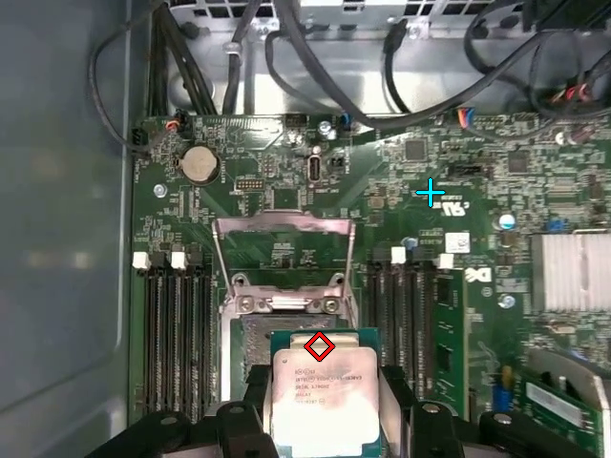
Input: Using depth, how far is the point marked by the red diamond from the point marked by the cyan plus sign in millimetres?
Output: approx. 112 millimeters
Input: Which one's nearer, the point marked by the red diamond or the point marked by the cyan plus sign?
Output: the point marked by the red diamond
